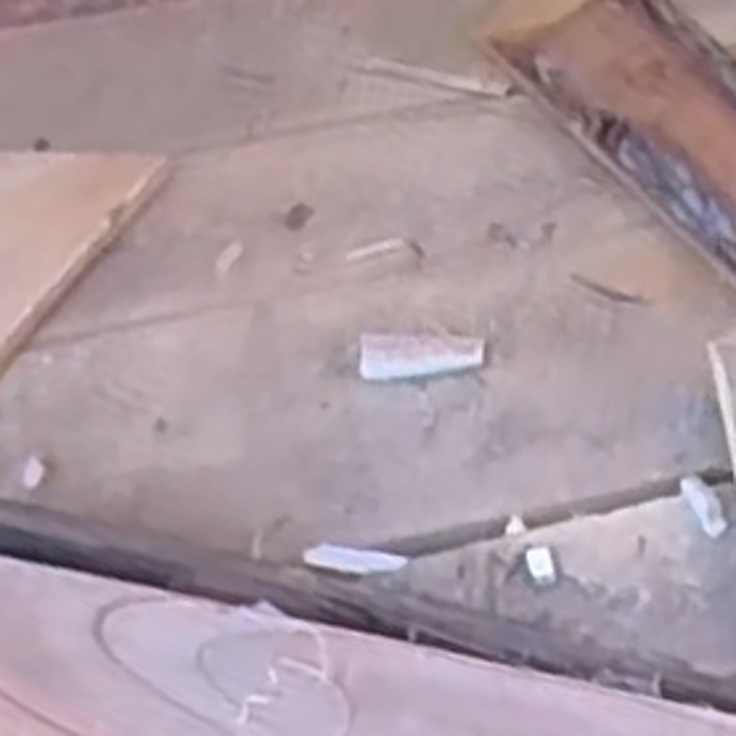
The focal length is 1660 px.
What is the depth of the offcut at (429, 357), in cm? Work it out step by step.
Edge pixels: (358, 357), (485, 357)
Real span ≈ 5.0 cm
Apparent span = 485 - 358 = 127 px
Distance = focal length × real span / apparent span = 1660 × 5.0 / 127 = 65.4 cm
